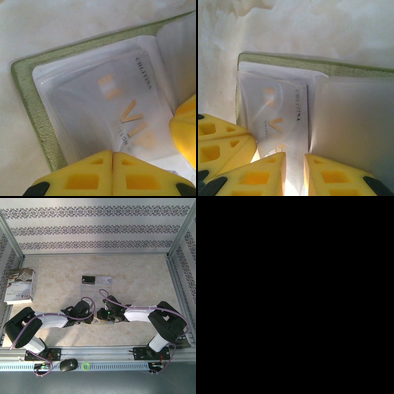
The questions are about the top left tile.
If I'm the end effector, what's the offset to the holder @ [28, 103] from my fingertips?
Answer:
Left: 38mm, up: 27mm, forward: 8mm
